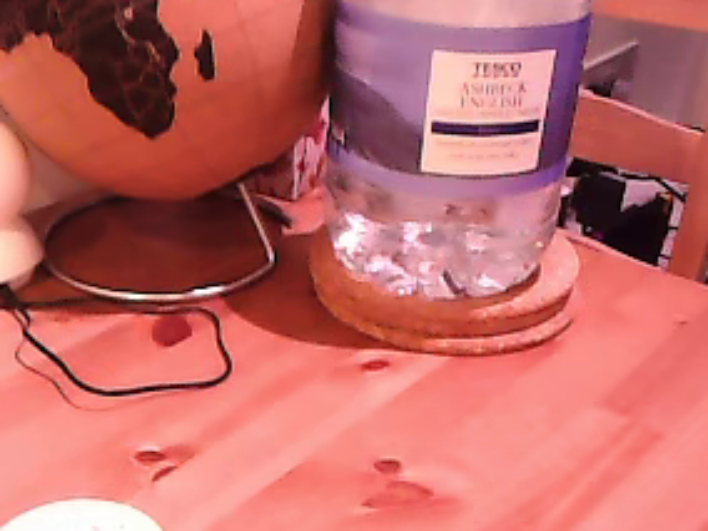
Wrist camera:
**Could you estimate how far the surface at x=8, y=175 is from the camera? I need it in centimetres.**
74.1 centimetres

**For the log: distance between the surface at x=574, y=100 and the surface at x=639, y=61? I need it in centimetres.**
119.1 centimetres

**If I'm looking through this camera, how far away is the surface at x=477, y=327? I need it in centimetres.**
71.9 centimetres

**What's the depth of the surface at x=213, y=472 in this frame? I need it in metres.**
0.591 metres

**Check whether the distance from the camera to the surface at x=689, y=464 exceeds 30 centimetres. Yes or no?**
Yes

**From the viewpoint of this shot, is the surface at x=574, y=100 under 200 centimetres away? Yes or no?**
Yes

